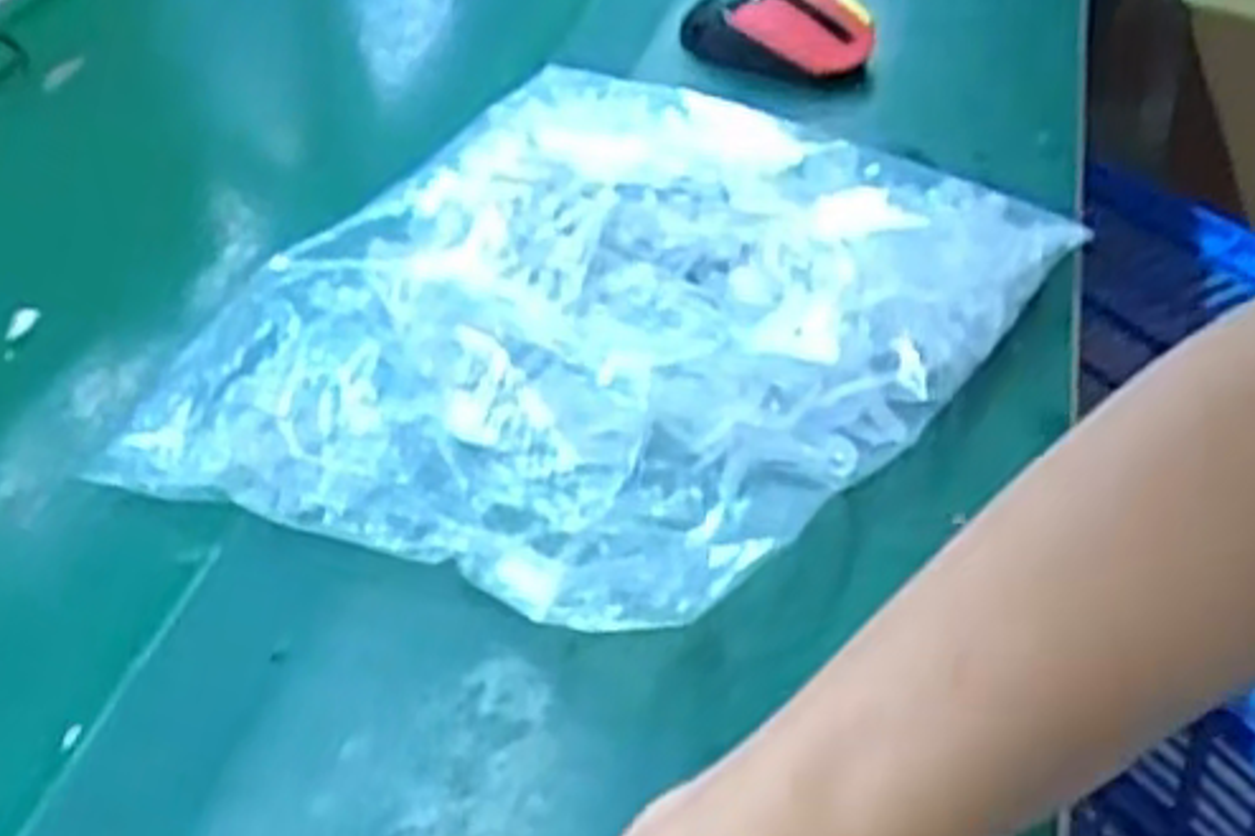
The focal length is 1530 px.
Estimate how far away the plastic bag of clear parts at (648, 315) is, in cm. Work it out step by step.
Endpoints: (92, 480), (1082, 229)
True size ≈ 42.7 cm
Size in the image = √((1082 − 92)² + (480 − 229)²) = 1021 px
Distance = focal length × true size ÷ size in the image = 1530 × 42.7 ÷ 1021 = 64.0 cm
